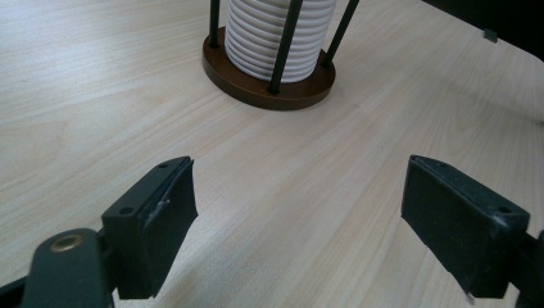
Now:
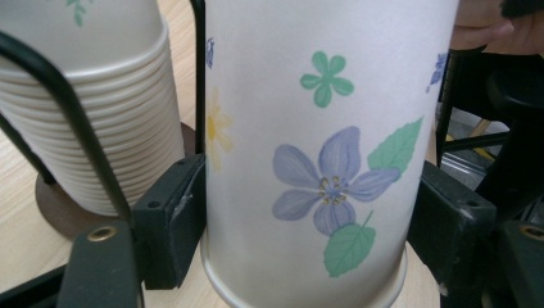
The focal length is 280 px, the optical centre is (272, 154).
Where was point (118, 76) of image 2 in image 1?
out of view
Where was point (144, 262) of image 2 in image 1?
on the gripper
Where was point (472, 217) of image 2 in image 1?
on the gripper
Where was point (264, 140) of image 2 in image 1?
out of view
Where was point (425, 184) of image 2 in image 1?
on the gripper
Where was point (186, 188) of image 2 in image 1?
on the gripper
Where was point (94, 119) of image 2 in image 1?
out of view
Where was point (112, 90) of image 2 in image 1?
out of view
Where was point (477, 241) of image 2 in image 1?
on the gripper
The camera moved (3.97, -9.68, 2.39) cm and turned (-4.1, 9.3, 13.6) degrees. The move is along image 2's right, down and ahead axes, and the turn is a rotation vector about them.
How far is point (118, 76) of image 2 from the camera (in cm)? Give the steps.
In image 1: out of view, so can't triangulate
Depth by eye ≈ 10.1 cm
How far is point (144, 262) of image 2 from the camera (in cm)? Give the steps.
In image 1: it moves with the camera, so can't triangulate
Depth by eye ≈ 6.2 cm
